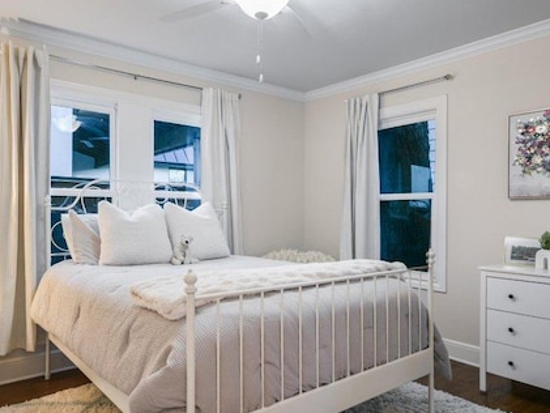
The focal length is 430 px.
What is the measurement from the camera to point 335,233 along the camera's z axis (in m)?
4.41

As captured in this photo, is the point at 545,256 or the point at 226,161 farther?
the point at 226,161

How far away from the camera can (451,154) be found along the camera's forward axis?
3.57 m

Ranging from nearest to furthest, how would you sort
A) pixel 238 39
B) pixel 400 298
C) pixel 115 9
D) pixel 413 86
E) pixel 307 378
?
pixel 307 378 < pixel 400 298 < pixel 115 9 < pixel 238 39 < pixel 413 86

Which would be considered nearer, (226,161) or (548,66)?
(548,66)

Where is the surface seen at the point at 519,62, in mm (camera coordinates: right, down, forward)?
(1732, -1024, 3204)

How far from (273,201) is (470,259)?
190 centimetres

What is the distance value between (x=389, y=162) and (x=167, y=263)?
2316mm

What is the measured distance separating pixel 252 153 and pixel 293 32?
4.67 feet

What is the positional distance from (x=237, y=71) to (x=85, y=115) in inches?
55.6

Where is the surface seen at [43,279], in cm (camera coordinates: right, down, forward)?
(-154, 48, 276)

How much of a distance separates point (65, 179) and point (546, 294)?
3.35 m

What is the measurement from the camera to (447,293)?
140 inches

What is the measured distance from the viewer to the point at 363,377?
6.55ft

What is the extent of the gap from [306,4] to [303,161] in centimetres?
218

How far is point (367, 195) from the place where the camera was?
4017mm

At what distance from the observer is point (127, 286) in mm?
2031

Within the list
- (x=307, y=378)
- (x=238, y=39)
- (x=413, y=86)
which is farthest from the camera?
(x=413, y=86)

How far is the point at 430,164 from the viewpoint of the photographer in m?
3.82

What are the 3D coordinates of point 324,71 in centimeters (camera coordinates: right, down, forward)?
(44, -123, 399)

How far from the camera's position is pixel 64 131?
10.6 ft

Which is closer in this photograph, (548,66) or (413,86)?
(548,66)

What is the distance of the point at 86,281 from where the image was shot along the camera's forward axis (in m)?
2.29
